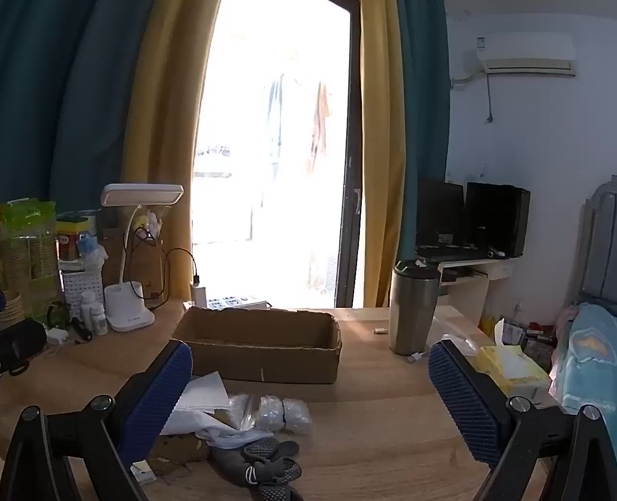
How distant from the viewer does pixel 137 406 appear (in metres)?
0.064

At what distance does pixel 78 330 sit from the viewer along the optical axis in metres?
0.442

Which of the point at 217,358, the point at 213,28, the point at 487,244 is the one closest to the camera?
the point at 217,358

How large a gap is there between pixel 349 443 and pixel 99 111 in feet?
3.084

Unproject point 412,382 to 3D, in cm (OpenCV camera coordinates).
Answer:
(16.6, 20.8, 41.1)

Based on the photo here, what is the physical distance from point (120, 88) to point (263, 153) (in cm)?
97.2

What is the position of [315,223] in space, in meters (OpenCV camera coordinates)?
(0.037, -0.145, 1.561)

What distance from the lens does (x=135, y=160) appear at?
65.7 centimetres

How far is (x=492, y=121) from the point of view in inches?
68.75

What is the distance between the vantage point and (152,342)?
48.1cm

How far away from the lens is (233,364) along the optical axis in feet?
1.290

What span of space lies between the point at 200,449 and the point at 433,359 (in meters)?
0.280

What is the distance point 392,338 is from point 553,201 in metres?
1.862

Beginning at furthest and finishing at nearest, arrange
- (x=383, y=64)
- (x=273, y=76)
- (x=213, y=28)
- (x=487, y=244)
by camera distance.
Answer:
1. (x=487, y=244)
2. (x=273, y=76)
3. (x=383, y=64)
4. (x=213, y=28)

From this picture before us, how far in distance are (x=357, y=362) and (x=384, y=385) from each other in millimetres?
77

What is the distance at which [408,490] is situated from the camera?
0.704 feet

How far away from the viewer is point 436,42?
1409 millimetres

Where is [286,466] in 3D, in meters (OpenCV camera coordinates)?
(-0.022, 0.216, 0.235)

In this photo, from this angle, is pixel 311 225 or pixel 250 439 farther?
pixel 311 225

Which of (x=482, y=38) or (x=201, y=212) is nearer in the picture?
(x=201, y=212)

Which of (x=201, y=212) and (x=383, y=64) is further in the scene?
(x=201, y=212)

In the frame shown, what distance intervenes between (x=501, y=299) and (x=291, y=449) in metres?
2.110

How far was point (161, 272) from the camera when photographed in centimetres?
65.9
